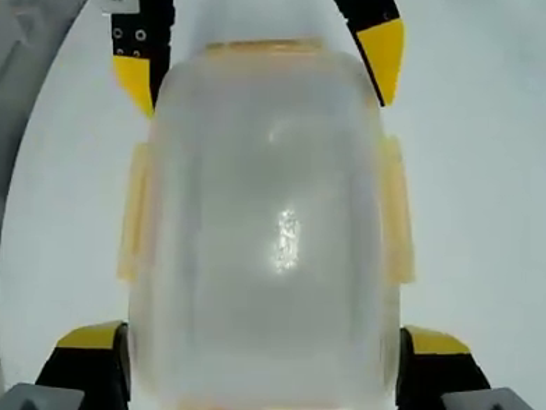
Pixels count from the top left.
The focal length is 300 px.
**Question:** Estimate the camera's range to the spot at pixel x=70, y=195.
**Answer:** around 19.7 cm

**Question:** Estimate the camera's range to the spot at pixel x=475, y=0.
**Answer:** around 25.9 cm

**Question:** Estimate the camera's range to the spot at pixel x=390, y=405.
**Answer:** around 14.8 cm

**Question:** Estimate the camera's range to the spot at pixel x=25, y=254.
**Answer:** around 18.4 cm

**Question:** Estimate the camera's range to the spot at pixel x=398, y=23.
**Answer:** around 9.4 cm

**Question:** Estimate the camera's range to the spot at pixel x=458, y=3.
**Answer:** around 25.3 cm

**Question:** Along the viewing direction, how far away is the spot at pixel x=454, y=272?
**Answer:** around 17.0 cm

